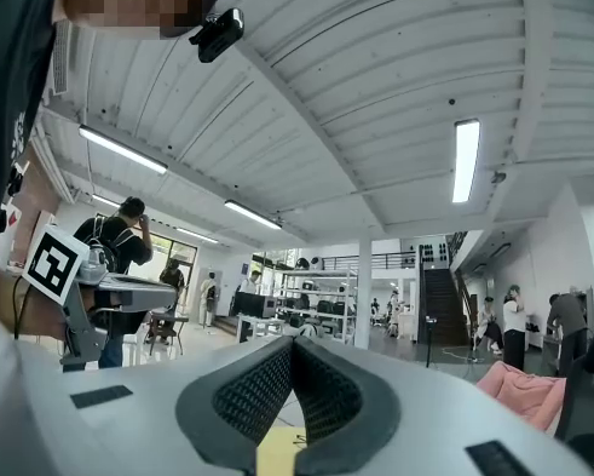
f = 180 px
(1) Tell me how much more distant the spot at pixel column 218, row 256 is than the spot at pixel column 205, row 173. Answer in centimetres. Answer in a sentence.
Solution: Subtracting the depth of the spot at pixel column 205, row 173 from that of the spot at pixel column 218, row 256 gives 233 centimetres.
(2) Tell which is farther away: the spot at pixel column 205, row 118 or the spot at pixel column 317, row 216. Answer in a sentence.
Solution: When the spot at pixel column 205, row 118 and the spot at pixel column 317, row 216 are compared by camera distance, the farther is the spot at pixel column 317, row 216.
(3) Check whether the distance from the camera to the spot at pixel column 182, row 351 exceeds 200 centimetres. (yes/no)
Solution: yes
